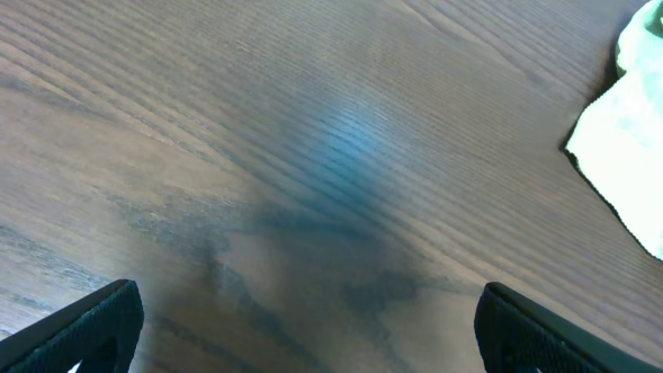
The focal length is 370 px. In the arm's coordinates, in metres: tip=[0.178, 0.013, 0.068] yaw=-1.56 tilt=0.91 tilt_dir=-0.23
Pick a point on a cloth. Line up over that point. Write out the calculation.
Cloth: pixel (614, 145)
Going straight down, the gripper lands at: (248, 313)
Offset right in the picture ≈ 0.282 m
Offset up in the picture ≈ 0.131 m
Picture right, in the arm's axes = (cos(yaw), sin(yaw)) = (cos(-1.56), sin(-1.56)) = (0.011, -1.000)
Picture up, in the arm's axes = (-sin(yaw), cos(yaw)) = (1.000, 0.011)
Move = offset right × picture right + offset up × picture up = 0.282 × (0.011, -1.000) + 0.131 × (1.000, 0.011) = (0.134, -0.281) m
Target = tip + move = (0.178, 0.013) + (0.134, -0.281) = (0.312, -0.268) m
Length of the move = √(0.134² + (-0.281)²) = 0.311 m
Lined up already (within 0.02 m)? 0.311 ≥ 0.02, so no
